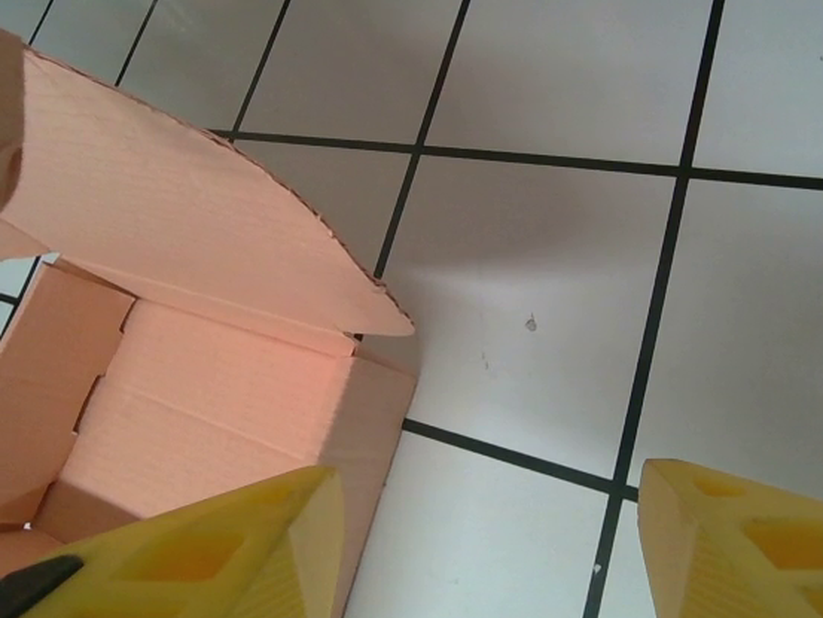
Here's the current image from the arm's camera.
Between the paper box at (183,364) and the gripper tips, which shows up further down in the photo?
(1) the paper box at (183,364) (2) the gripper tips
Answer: (2)
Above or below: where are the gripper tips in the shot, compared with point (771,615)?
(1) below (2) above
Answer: (2)
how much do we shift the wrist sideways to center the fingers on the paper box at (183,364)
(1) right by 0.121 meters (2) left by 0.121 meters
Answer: (2)
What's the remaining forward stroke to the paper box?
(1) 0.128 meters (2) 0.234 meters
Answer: (1)
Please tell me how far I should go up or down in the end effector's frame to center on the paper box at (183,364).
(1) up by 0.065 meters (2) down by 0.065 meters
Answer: (2)
